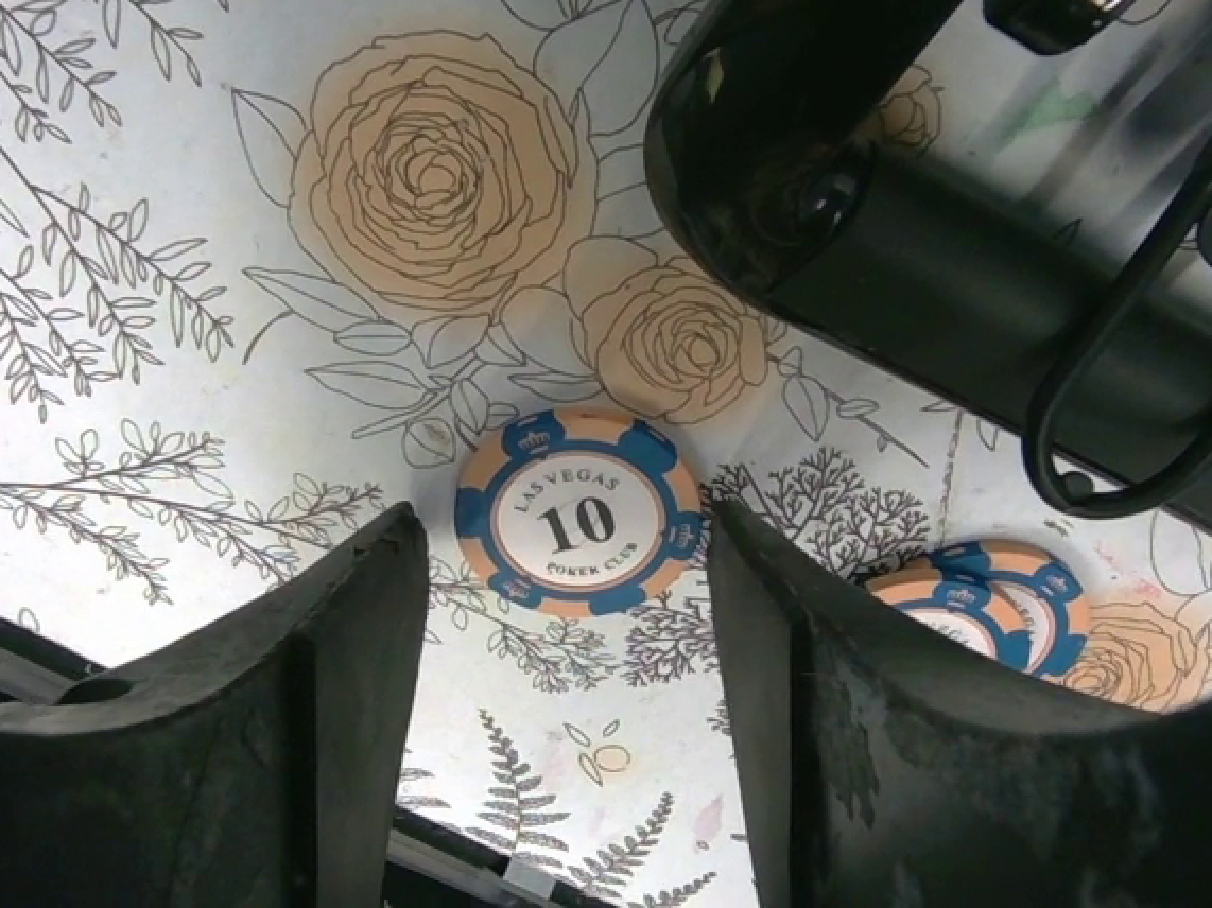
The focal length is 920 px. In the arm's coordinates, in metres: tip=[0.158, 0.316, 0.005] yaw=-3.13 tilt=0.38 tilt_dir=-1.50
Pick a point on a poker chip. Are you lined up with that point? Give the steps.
Poker chip: pixel (578, 495)
Going straight down, the gripper lands at: (566, 521)
Offset right in the image ~ 0.002 m
Offset up in the image ~ 0.006 m
Image right, in the arm's axes = (cos(yaw), sin(yaw)) = (cos(-3.13), sin(-3.13)) = (-1.000, -0.012)
Image up, in the arm's axes = (-sin(yaw), cos(yaw)) = (0.012, -1.000)
Move = offset right * image right + offset up * image up = 0.002 * (-1.000, -0.012) + 0.006 * (0.012, -1.000) = (-0.002, -0.006) m
Goal = tip + move = (0.158, 0.316) + (-0.002, -0.006) = (0.156, 0.310) m
Distance to move = sqrt((-0.002)**2 + (-0.006)**2) = 0.006 m
Lined up (within 0.02 m)? 0.006 < 0.02, so yes
